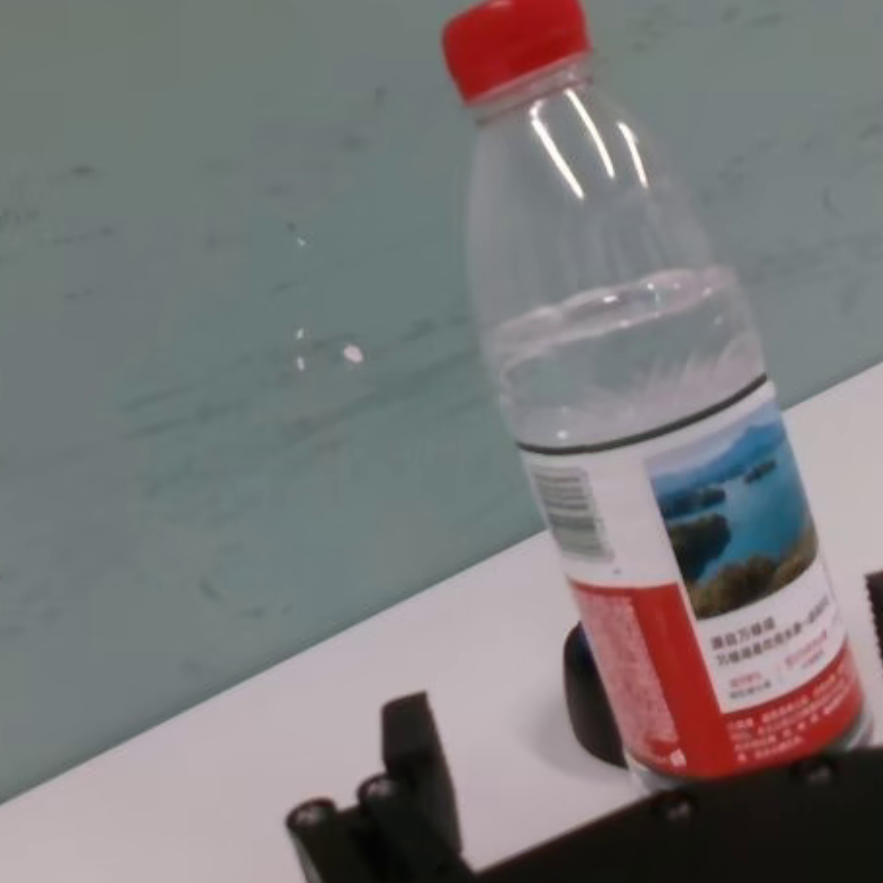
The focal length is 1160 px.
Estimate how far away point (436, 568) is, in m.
0.590
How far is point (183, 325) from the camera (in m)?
0.527
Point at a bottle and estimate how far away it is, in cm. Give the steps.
Location: (623, 356)
Endpoints: (507, 422), (759, 342)
Apparent size = √((759 − 507)² + (422 − 342)²) = 264 px
Real size ≈ 6.1 cm
Depth = focal length × real size ÷ apparent size = 1160 × 6.1 ÷ 264 = 26.8 cm
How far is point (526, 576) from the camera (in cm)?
55.8
